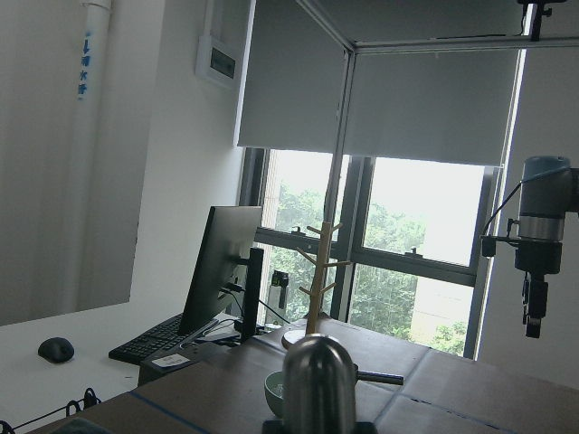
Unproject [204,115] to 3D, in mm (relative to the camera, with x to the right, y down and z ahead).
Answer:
(-551, -669, 2699)

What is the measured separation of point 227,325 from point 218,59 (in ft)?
6.12

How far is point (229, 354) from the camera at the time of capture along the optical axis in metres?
1.03

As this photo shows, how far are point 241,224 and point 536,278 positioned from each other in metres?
0.76

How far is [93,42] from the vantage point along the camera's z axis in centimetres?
234.4

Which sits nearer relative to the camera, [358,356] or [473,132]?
[358,356]

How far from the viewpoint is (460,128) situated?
93.57 inches

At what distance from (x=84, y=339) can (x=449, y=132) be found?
2090mm

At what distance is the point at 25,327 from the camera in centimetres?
128.1

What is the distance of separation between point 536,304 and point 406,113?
194.6cm

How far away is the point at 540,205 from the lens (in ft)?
2.50

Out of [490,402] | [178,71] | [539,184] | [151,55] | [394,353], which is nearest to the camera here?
[539,184]

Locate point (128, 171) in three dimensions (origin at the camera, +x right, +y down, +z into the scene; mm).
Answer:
(-897, -269, 2345)

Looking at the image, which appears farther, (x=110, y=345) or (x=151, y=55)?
(x=151, y=55)

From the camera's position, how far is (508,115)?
7.405 feet

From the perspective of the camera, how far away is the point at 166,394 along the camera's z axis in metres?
0.79

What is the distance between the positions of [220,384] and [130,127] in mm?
1854

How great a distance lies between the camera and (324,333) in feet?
4.25

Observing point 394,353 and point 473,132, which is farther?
point 473,132

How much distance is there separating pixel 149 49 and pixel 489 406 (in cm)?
224.5

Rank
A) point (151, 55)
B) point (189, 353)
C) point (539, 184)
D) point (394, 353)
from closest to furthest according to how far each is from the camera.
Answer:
point (539, 184) < point (189, 353) < point (394, 353) < point (151, 55)

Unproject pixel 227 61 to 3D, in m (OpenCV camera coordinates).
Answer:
(-0.412, -1.043, 2.782)

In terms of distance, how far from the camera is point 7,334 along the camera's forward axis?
1.21 m
